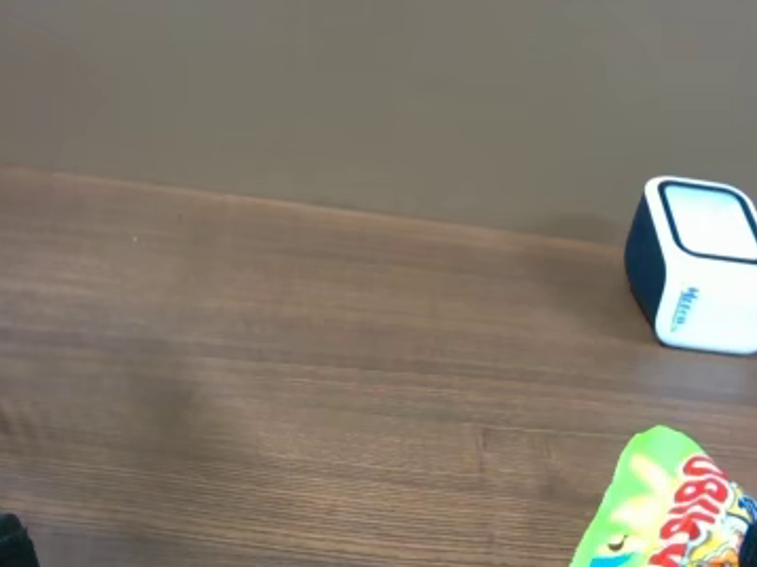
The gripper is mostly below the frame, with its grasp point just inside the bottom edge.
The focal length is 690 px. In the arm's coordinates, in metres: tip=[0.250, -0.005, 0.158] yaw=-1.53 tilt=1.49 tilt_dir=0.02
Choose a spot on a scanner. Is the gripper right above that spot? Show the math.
Scanner: at (709, 263)
Where the gripper would land: below the picture
Offset right in the picture ≈ 0.237 m
Offset up in the picture ≈ 0.359 m
Picture right, in the arm's axes = (cos(yaw), sin(yaw)) = (cos(-1.53), sin(-1.53)) = (0.041, -0.999)
Picture up, in the arm's axes = (-sin(yaw), cos(yaw)) = (0.999, 0.041)
Move = offset right × picture right + offset up × picture up = 0.237 × (0.041, -0.999) + 0.359 × (0.999, 0.041) = (0.368, -0.222) m
Target = tip + move = (0.250, -0.005) + (0.368, -0.222) = (0.618, -0.227) m
Distance to move = √(0.368² + (-0.222)²) = 0.430 m
Lined up (within 0.02 m)? 0.430 ≥ 0.02, so no
